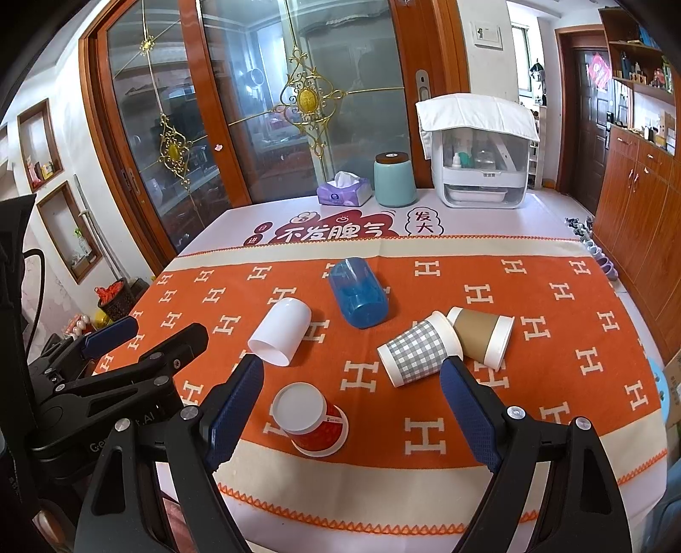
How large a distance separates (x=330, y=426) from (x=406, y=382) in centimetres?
10.5

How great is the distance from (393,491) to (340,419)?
105 millimetres

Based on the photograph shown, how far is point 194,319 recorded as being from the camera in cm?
47.8

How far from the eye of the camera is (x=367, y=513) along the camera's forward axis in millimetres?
204

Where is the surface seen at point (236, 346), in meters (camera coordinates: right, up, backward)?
(-0.197, -0.092, -0.410)

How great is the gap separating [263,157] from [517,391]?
3.237ft

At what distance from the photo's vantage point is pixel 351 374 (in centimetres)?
34.5

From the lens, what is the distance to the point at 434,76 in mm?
541

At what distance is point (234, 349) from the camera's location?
405 mm

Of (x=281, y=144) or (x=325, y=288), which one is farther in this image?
(x=281, y=144)

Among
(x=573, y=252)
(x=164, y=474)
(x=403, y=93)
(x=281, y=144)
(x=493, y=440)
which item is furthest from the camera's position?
(x=281, y=144)

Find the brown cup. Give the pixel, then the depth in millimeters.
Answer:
(481, 336), 285 millimeters

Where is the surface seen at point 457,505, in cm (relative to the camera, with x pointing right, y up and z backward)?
(11.2, -22.7, -19.1)

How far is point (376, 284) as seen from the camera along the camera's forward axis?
393mm

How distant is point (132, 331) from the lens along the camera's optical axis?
16.2 centimetres

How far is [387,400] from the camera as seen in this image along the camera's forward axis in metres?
0.31

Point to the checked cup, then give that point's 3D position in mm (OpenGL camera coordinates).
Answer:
(419, 349), at (77, -65, -286)

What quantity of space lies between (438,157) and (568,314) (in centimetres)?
47.6

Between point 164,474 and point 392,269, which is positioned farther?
point 392,269
